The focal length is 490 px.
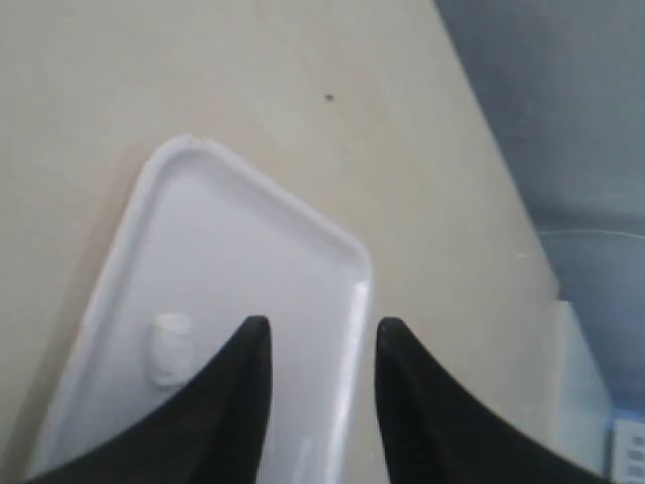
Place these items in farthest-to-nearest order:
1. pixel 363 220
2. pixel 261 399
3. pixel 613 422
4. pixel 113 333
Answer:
pixel 613 422, pixel 363 220, pixel 113 333, pixel 261 399

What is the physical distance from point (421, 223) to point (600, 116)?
43.5 cm

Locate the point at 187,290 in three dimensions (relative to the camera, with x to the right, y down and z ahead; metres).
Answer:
(-0.059, 0.032, 0.221)

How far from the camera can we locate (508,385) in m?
0.641

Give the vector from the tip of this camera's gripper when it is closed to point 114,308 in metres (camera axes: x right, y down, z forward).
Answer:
(-0.080, 0.002, 0.070)

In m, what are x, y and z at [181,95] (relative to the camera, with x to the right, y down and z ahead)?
(-0.063, -0.056, 0.224)

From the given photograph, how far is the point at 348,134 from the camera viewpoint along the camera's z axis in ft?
1.135

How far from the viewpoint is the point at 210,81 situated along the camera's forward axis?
239 mm

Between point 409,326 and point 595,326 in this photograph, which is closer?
point 409,326

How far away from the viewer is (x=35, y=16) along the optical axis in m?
0.173

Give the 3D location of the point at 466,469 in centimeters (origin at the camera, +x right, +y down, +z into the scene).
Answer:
(1.8, 3.1, 6.1)

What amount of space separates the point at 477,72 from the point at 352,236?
1.584 feet

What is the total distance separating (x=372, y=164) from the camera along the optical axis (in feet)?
1.225

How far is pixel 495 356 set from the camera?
604 millimetres

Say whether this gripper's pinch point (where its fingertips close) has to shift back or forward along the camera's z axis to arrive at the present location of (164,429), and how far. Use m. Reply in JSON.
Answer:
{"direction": "back", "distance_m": 0.048}

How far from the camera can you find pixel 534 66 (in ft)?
2.204

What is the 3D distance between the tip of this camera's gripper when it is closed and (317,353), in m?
0.187

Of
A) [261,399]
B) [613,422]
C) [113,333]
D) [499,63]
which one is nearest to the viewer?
[261,399]

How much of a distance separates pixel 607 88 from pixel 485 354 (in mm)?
393

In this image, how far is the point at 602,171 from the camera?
31.78 inches

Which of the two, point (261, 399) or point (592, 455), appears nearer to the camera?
point (261, 399)

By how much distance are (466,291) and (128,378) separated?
0.408m

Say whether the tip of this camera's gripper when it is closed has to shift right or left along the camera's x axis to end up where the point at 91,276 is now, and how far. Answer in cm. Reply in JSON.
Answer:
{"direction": "left", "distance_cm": 8.7}

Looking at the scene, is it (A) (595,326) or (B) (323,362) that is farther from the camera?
(A) (595,326)

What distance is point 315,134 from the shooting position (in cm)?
31.3

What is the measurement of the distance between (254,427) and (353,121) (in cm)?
28.1

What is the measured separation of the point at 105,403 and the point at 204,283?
0.207 ft
